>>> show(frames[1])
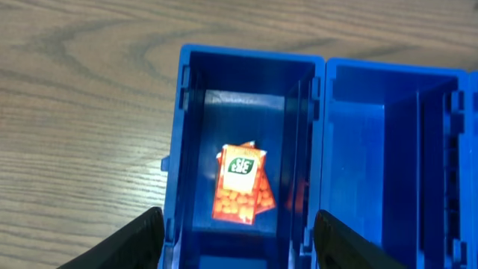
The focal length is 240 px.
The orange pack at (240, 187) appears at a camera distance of 18.8 cm.
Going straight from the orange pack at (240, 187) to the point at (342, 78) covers 11.6 cm.
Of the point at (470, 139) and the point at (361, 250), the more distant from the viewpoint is the point at (470, 139).
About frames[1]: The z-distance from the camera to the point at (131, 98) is 24.4 cm.
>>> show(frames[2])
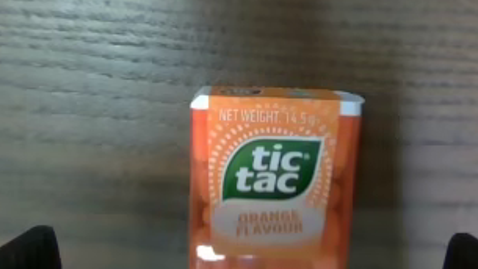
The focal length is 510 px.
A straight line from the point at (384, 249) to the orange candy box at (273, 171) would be 4.6 cm long.
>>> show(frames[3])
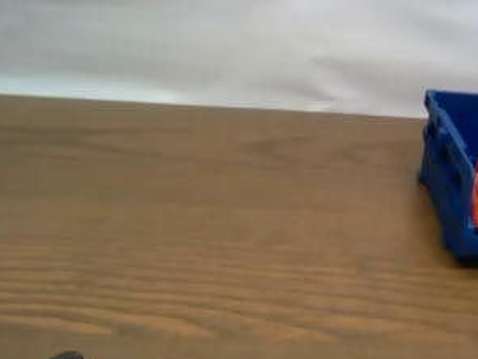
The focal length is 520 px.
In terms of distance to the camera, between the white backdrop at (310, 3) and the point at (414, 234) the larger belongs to the white backdrop at (310, 3).
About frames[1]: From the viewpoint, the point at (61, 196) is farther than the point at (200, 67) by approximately 4.3 cm.
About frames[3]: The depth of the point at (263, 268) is 37.6 cm.
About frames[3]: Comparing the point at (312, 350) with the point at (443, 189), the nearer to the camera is the point at (312, 350).
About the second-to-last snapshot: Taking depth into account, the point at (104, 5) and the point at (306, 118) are 5.5 cm apart.
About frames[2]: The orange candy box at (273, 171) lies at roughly 11.2 cm from the camera.
